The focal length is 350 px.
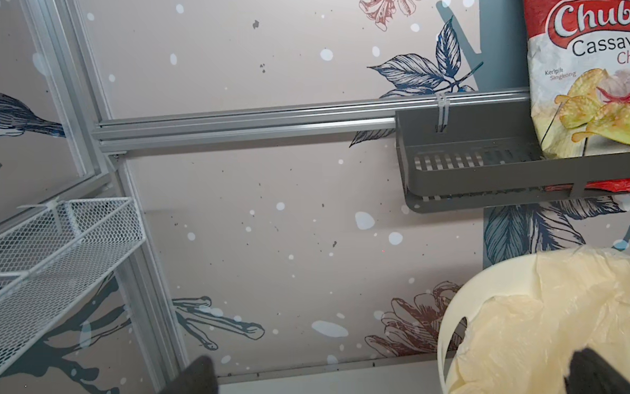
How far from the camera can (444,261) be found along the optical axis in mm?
596

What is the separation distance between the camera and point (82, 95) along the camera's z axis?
0.515 meters

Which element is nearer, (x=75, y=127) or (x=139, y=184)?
(x=75, y=127)

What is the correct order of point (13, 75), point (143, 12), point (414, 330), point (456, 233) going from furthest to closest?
point (414, 330), point (456, 233), point (143, 12), point (13, 75)

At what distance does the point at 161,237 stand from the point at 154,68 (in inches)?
9.62

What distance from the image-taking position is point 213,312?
26.38 inches

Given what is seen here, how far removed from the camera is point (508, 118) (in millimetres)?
436

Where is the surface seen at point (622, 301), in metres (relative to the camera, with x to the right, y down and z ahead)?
(0.287, 0.093, 0.291)

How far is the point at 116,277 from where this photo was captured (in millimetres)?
606

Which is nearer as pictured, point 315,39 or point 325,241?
point 315,39

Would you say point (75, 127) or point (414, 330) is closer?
point (75, 127)

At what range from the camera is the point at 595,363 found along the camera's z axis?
0.078m

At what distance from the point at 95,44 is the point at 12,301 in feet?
0.991

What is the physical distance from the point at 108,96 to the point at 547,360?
614 mm

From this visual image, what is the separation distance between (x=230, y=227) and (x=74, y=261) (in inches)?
7.99

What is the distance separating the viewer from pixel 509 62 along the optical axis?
0.467m

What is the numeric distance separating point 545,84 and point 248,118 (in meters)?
0.391

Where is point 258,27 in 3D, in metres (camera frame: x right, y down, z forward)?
(-0.072, -0.215, 0.490)

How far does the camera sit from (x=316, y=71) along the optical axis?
1.652 ft

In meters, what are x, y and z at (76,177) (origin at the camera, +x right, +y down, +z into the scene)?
(-0.301, -0.027, 0.538)

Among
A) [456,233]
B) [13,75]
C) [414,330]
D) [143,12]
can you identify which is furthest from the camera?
[414,330]

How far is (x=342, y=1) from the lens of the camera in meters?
0.468

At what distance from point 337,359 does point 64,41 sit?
0.603 m
